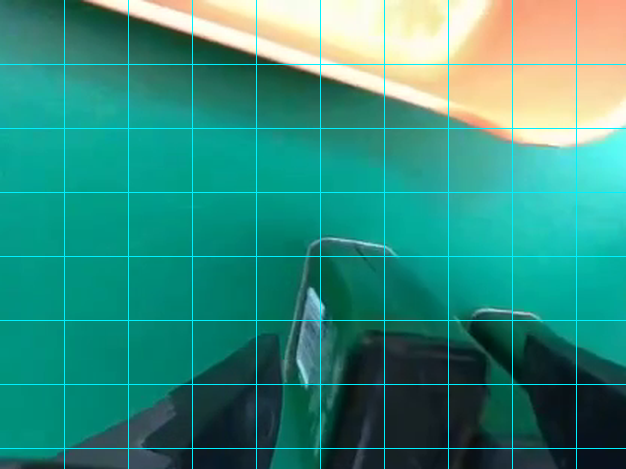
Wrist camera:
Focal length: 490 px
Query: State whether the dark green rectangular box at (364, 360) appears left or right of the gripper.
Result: left
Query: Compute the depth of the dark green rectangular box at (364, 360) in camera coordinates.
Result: about 9.8 cm
